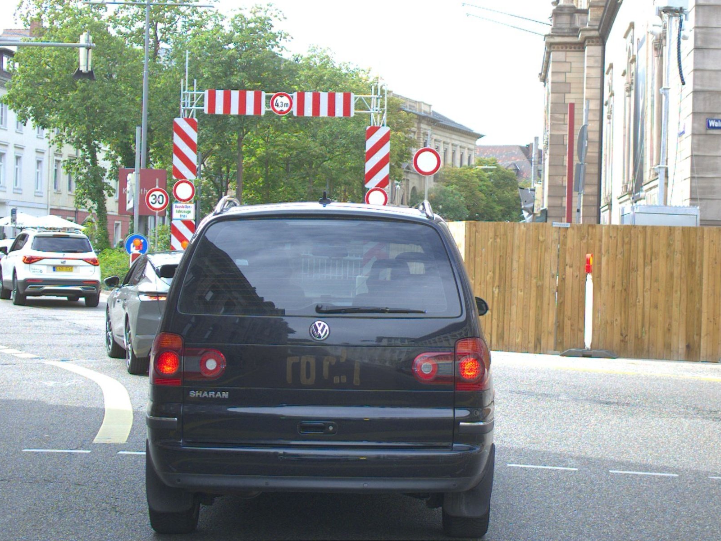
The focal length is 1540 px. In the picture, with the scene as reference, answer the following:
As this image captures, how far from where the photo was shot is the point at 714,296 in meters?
23.0

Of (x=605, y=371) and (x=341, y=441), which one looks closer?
(x=341, y=441)

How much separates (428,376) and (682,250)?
656 inches

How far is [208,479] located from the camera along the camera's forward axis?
6986mm

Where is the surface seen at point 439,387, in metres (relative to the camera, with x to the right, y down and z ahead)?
(0.36, 0.53, 7.01)

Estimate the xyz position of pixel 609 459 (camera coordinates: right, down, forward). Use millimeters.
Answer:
(1891, 1422, 11720)

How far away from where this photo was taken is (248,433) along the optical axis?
6988mm

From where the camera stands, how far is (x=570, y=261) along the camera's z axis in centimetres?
2352

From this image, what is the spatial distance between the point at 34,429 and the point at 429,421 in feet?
21.2

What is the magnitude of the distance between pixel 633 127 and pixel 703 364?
25.8 m

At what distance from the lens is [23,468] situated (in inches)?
410

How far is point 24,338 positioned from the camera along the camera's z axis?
2349 cm

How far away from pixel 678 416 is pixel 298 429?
878 centimetres

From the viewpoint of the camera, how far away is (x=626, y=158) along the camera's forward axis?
49.8 meters

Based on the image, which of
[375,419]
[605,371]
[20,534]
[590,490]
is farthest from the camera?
[605,371]

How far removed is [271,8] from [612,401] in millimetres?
43210

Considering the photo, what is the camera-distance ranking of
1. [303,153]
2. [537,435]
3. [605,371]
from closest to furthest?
[537,435]
[605,371]
[303,153]

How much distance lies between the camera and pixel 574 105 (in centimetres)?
5832

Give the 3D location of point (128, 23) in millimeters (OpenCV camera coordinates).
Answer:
(-9309, -9842, 62015)

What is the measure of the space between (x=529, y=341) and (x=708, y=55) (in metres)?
7.51

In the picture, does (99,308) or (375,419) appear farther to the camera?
(99,308)

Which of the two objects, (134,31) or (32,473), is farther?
(134,31)

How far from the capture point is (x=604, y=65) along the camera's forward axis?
56.5 meters
